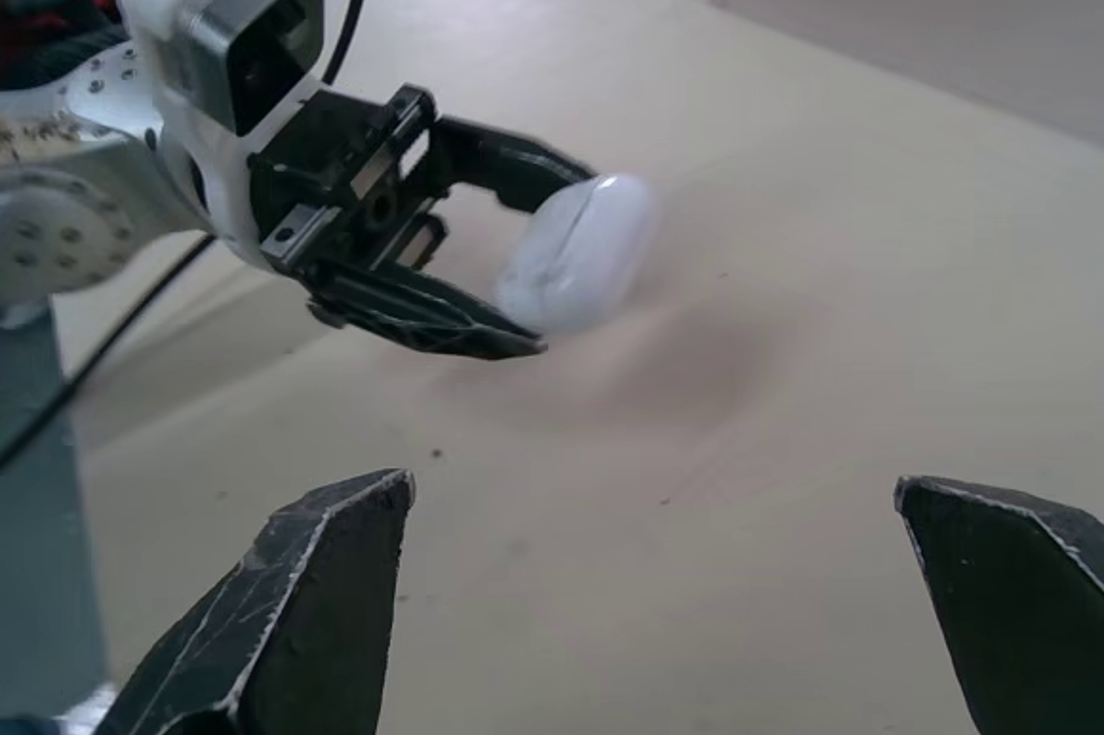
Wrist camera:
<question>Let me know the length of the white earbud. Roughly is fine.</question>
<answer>5cm</answer>
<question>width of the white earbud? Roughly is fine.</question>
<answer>4cm</answer>
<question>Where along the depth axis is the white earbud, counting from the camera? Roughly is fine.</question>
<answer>21cm</answer>
